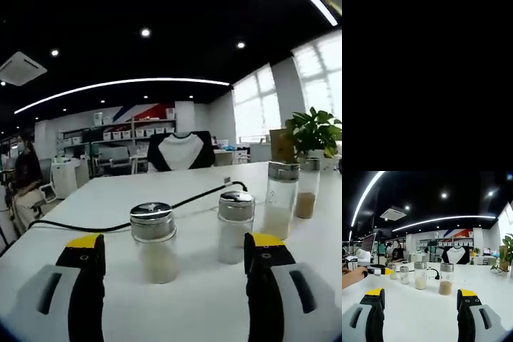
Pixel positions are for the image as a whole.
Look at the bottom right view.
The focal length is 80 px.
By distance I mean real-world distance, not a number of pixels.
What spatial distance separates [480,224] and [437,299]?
17.841 ft

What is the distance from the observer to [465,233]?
4.50 meters

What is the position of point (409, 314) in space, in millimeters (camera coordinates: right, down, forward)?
(-46, 162, 159)

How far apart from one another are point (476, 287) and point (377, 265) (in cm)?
52.5

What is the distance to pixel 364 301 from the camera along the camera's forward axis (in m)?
0.05

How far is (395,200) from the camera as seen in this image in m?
2.08

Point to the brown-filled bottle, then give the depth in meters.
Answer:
(446, 278), 0.264 meters

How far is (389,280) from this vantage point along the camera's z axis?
0.39 metres

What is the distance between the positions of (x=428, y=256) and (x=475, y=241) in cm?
317.8

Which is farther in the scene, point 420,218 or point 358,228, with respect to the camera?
point 420,218

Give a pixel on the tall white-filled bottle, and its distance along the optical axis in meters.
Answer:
[420, 275], 0.305 meters

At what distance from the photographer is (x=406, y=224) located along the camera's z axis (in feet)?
15.74

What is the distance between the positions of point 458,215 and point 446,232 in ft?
6.24

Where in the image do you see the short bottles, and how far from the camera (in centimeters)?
(404, 275), 35.1 centimeters

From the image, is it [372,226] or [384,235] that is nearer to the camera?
[372,226]

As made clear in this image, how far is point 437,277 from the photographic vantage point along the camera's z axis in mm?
435

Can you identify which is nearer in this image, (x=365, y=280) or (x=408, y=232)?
(x=365, y=280)

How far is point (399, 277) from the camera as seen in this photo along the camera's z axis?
456 mm

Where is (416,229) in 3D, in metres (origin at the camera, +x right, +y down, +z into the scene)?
(-0.776, -2.025, 5.438)

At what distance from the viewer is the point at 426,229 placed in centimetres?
544.1
